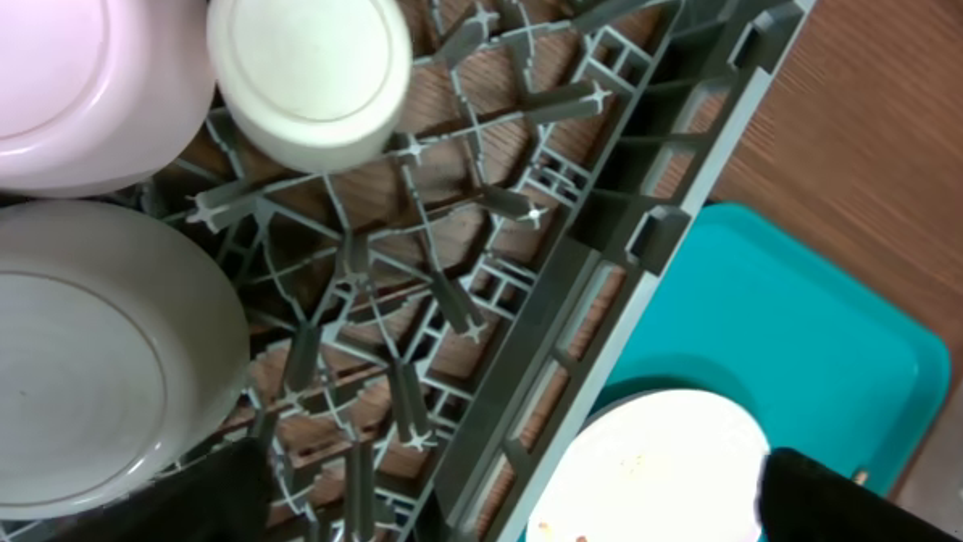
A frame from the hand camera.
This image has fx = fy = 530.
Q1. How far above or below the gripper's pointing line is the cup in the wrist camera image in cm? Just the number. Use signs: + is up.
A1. 6.0

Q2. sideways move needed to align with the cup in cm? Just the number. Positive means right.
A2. -6.0

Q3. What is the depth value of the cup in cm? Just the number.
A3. 15.3

